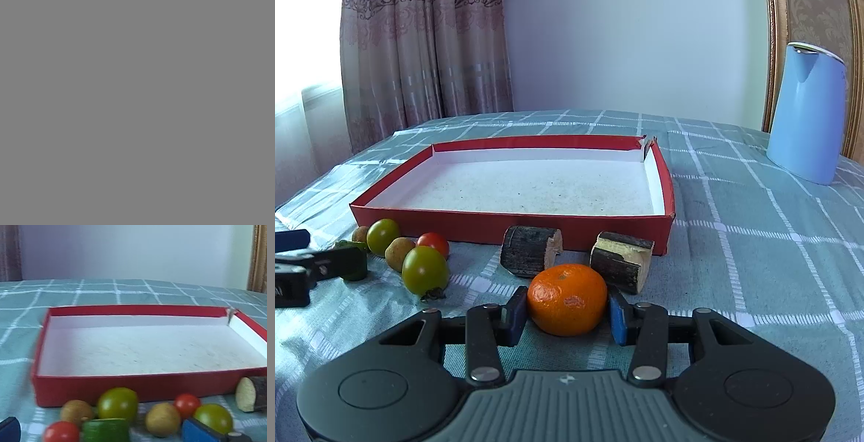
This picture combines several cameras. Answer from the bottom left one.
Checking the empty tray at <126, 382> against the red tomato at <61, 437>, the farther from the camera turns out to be the empty tray.
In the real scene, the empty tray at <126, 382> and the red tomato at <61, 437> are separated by 77 mm, point to point.
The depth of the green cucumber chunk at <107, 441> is 156 mm.
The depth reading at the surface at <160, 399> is 237 mm.
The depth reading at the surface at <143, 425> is 207 mm.
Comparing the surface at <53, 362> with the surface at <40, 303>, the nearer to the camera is the surface at <53, 362>.
